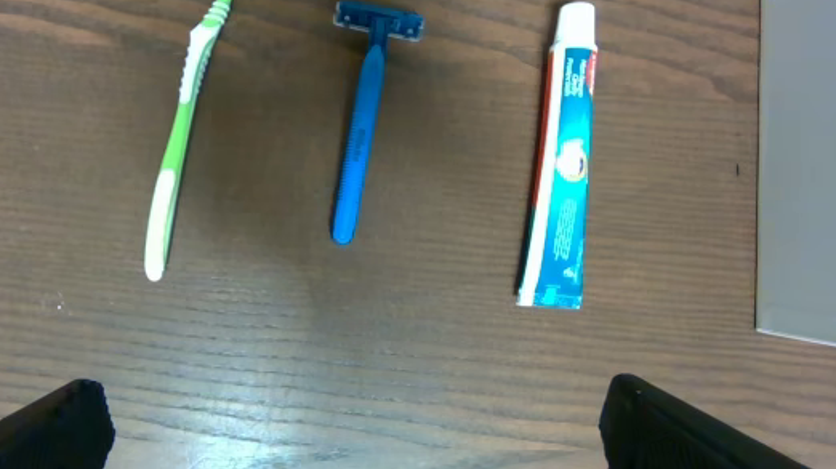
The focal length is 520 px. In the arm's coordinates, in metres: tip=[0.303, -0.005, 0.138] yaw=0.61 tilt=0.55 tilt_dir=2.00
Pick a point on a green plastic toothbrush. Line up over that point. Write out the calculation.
Green plastic toothbrush: pixel (167, 194)
Spot straight below the gripper: (307, 318)
Offset right in the picture ≈ -0.064 m
Offset up in the picture ≈ 0.055 m
Picture right, in the arm's axes = (cos(yaw), sin(yaw)) = (cos(0.61), sin(0.61)) = (0.820, 0.573)
Picture up, in the arm's axes = (-sin(yaw), cos(yaw)) = (-0.573, 0.820)
Move = offset right * picture right + offset up * picture up = -0.064 * (0.820, 0.573) + 0.055 * (-0.573, 0.820) = (-0.084, 0.008) m
New position = tip + move = (0.303, -0.005) + (-0.084, 0.008) = (0.219, 0.003) m
Length of the move = sqrt((-0.084)^2 + 0.008^2) = 0.084 m
Already lined up (within 0.02 m)? 0.084 >= 0.02, so no
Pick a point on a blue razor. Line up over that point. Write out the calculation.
Blue razor: pixel (383, 21)
Spot straight below the gripper: (307, 318)
Offset right in the picture ≈ 0.032 m
Offset up in the picture ≈ 0.139 m
Picture right, in the arm's axes = (cos(yaw), sin(yaw)) = (cos(0.61), sin(0.61)) = (0.820, 0.573)
Picture up, in the arm's axes = (-sin(yaw), cos(yaw)) = (-0.573, 0.820)
Move = offset right * picture right + offset up * picture up = 0.032 * (0.820, 0.573) + 0.139 * (-0.573, 0.820) = (-0.053, 0.132) m
New position = tip + move = (0.303, -0.005) + (-0.053, 0.132) = (0.250, 0.127) m
Length of the move = sqrt((-0.053)^2 + 0.132^2) = 0.142 m
Already lined up (within 0.02 m)? 0.142 >= 0.02, so no
